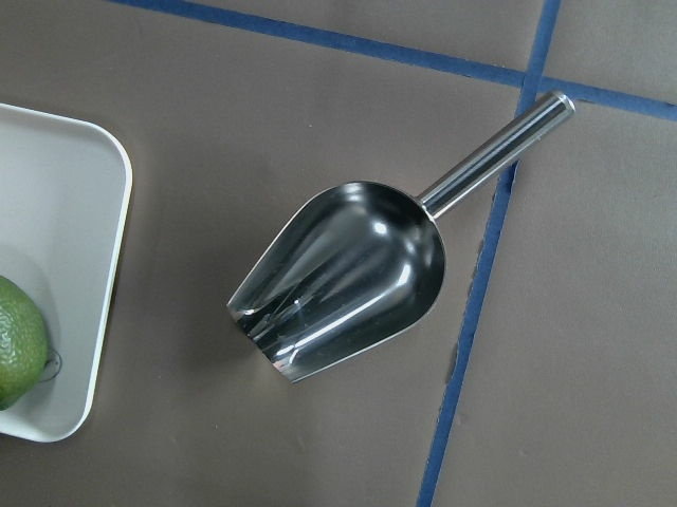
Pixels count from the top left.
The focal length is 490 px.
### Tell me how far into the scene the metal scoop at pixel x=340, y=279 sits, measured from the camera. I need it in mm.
304 mm

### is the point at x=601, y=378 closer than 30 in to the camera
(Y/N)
Y

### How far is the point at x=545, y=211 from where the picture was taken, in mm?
321 mm

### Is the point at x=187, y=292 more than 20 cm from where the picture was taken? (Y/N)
Y

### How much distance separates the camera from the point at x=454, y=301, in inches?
13.0 in

